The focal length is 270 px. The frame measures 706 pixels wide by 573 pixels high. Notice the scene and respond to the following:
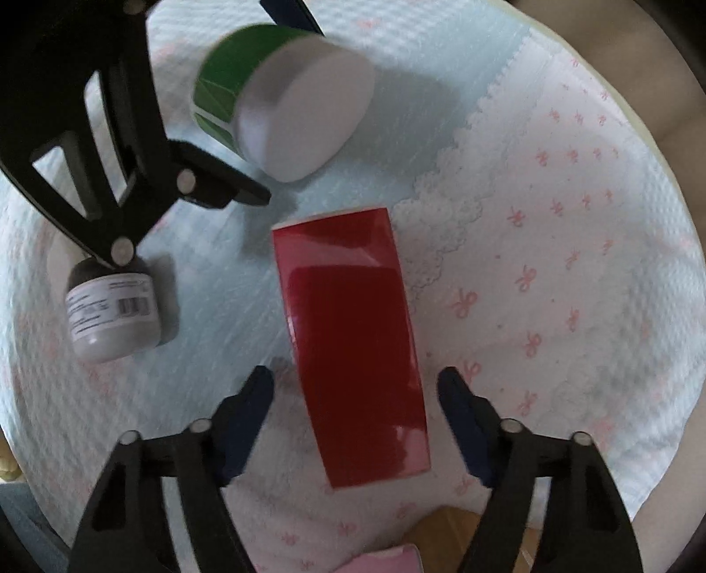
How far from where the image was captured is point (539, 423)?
10.6cm

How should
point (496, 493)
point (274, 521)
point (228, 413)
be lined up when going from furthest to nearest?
1. point (274, 521)
2. point (228, 413)
3. point (496, 493)

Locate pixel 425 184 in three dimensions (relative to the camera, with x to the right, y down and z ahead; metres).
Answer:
(0.032, -0.053, 0.110)

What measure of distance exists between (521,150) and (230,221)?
0.16 m

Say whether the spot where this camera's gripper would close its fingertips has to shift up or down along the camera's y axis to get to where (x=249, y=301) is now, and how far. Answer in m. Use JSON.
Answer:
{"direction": "up", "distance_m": 0.037}

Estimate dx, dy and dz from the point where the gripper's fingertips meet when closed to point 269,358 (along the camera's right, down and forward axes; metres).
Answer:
(-0.036, -0.013, -0.023)

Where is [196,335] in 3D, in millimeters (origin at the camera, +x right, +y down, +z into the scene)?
(-70, 15, 105)

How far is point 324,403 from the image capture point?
9.0 cm

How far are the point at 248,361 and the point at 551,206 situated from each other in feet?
0.56

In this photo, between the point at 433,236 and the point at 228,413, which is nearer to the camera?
the point at 228,413

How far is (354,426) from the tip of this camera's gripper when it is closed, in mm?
40

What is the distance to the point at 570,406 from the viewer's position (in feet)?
0.35

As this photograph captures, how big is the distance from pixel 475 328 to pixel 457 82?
0.14 meters

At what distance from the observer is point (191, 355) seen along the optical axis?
105mm

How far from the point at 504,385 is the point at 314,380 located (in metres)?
0.09

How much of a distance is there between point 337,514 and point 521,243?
162 mm

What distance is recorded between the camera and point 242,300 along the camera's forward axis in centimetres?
10.7

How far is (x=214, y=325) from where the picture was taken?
4.16 inches

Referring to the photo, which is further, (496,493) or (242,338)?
(242,338)

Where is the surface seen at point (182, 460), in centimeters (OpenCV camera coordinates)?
(-4.5, 4.2, 5.1)

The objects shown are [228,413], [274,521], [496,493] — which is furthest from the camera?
[274,521]

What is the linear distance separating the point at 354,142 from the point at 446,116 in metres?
0.05

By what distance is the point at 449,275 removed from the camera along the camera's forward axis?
10.9 centimetres

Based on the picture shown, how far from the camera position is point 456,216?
0.11 metres

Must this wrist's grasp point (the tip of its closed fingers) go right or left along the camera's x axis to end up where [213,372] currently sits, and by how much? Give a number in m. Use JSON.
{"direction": "left", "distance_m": 0.063}

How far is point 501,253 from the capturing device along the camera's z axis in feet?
0.36

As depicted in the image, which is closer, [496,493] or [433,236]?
[496,493]
